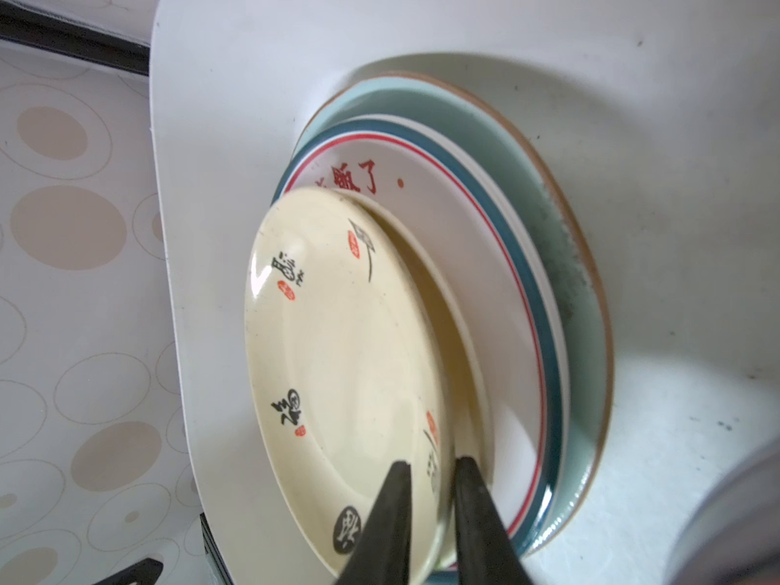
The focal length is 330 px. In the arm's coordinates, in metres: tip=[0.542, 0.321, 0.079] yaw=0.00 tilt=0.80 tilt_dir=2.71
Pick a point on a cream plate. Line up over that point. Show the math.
Cream plate: at (341, 342)
Going straight down, the gripper lands at: (432, 474)
Offset right in the image ≈ -0.070 m
Offset up in the image ≈ 0.018 m
Image right, in the arm's axes = (cos(yaw), sin(yaw)) = (cos(0.00), sin(0.00)) = (1.000, 0.000)
Image up, in the arm's axes = (-sin(yaw), cos(yaw)) = (0.000, 1.000)
Move = offset right × image right + offset up × image up = -0.070 × (1.000, 0.000) + 0.018 × (0.000, 1.000) = (-0.070, 0.018) m
Goal = tip + move = (0.542, 0.321) + (-0.070, 0.018) = (0.472, 0.339) m
Distance to move = √((-0.070)² + 0.018²) = 0.072 m
Lined up before the move (within 0.02 m)? 0.072 ≥ 0.02, so no
